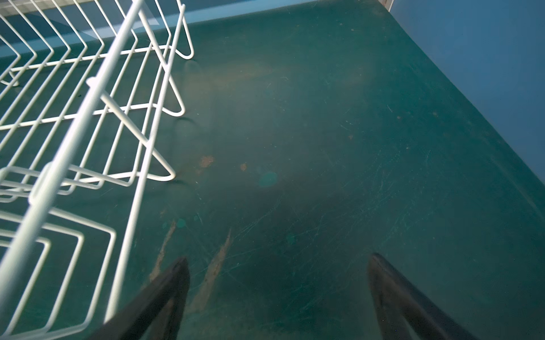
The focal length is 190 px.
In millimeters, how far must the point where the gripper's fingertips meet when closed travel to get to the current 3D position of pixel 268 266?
66

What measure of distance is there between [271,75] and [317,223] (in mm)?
188

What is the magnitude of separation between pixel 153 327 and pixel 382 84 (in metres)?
0.290

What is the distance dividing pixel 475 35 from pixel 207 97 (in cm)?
34.0

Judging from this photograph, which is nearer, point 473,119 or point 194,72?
point 473,119

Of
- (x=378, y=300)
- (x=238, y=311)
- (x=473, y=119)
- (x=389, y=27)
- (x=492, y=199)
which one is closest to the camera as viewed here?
(x=378, y=300)

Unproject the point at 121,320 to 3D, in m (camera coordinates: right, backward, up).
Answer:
(-0.050, -0.062, -0.050)

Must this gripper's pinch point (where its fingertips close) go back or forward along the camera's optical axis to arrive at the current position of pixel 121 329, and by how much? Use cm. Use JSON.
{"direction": "back", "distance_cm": 3.4}

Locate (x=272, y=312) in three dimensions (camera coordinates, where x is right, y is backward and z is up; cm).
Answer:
(-0.2, -13.7, -10.6)

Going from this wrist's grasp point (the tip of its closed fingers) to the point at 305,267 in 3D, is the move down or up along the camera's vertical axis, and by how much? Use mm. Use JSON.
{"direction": "down", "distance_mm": 32}

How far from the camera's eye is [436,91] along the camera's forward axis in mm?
232

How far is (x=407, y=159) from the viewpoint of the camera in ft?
0.624

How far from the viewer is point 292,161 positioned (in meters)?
0.195

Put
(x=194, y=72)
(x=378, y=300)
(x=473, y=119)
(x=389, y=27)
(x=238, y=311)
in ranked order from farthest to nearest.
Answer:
(x=389, y=27), (x=194, y=72), (x=473, y=119), (x=238, y=311), (x=378, y=300)

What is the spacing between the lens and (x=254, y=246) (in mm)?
159

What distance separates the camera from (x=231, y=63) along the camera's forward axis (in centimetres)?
27.8

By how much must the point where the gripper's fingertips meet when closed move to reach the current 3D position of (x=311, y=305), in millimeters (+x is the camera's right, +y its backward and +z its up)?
(28, -44, -52)

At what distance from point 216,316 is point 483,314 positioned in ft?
0.608

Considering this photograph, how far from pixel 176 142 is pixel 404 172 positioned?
9.40 inches

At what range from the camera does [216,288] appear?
14.6 centimetres

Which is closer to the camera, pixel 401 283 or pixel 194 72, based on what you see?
pixel 401 283

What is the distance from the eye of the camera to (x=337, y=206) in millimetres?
171

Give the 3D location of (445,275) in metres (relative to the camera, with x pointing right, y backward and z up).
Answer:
(0.128, -0.143, -0.085)

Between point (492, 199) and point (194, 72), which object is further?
point (194, 72)

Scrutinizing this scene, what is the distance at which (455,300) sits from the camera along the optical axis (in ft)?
0.444

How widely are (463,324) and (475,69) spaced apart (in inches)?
10.40

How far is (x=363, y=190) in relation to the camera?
17.7 cm
